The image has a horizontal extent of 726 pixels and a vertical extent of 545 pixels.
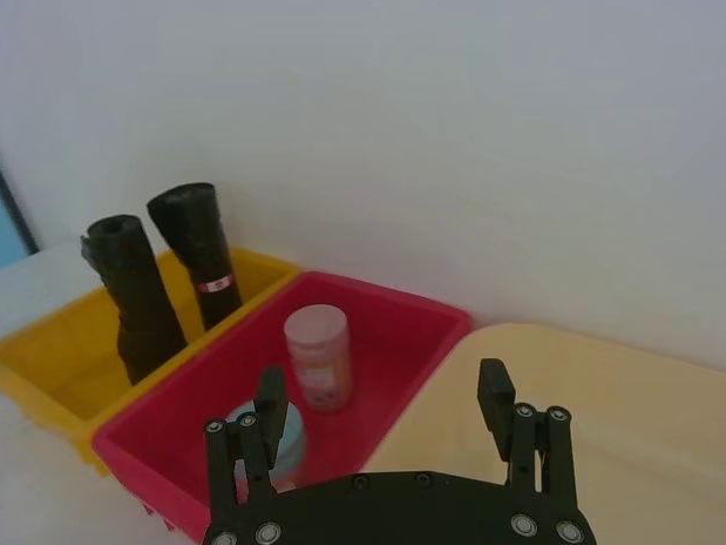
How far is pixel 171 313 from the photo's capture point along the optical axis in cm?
41.3

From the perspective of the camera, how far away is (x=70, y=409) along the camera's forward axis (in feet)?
1.39

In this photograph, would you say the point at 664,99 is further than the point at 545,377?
No

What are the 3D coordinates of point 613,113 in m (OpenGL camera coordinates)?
(0.145, 0.092, -0.266)

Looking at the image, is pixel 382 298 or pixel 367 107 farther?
pixel 382 298

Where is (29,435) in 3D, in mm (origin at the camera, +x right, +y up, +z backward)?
(-294, -144, -402)

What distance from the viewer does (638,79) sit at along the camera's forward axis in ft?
0.83

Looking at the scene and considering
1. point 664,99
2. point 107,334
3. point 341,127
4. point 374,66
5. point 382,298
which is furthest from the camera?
point 107,334

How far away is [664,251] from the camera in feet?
0.94

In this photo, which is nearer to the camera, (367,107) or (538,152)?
(538,152)

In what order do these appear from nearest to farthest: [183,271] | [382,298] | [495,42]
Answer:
[495,42] → [382,298] → [183,271]

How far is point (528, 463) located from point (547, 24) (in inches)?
9.56

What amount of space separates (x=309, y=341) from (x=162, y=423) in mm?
125

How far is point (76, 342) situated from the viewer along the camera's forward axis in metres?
0.46

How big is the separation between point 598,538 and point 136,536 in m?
0.31

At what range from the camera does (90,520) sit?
32.8 cm

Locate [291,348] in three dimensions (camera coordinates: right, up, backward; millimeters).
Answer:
(-56, -59, -362)

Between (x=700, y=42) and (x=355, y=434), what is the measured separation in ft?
1.09

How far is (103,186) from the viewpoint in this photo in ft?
2.07

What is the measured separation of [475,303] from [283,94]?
0.24 meters

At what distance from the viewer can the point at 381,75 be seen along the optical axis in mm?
332

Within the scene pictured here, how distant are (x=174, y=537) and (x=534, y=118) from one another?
367 millimetres

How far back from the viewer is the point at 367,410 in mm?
389
